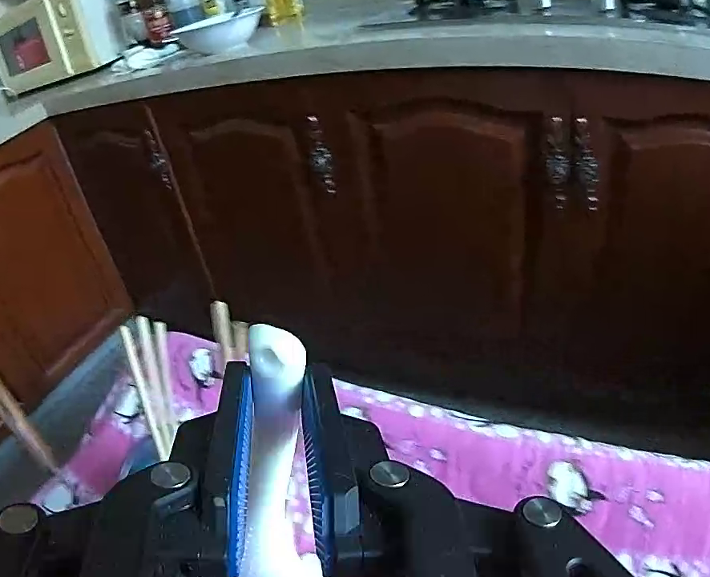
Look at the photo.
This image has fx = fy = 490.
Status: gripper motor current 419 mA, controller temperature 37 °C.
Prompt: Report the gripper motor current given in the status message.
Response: The gripper motor current is 419 mA.

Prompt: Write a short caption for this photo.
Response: Gripper holding a white object in a kitchen

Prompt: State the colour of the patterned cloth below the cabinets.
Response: The patterned cloth is mainly pink, with white and black details.

Prompt: I want the depth gap: how far behind the spot at (274, 455) is the surface at (486, 433)?
Response: About 26.6 centimetres.

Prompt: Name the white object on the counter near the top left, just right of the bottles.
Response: It is a bowl.

Prompt: What's the distance from my viewpoint to the pink penguin cloth at (623, 495)?
Response: About 33.1 centimetres.

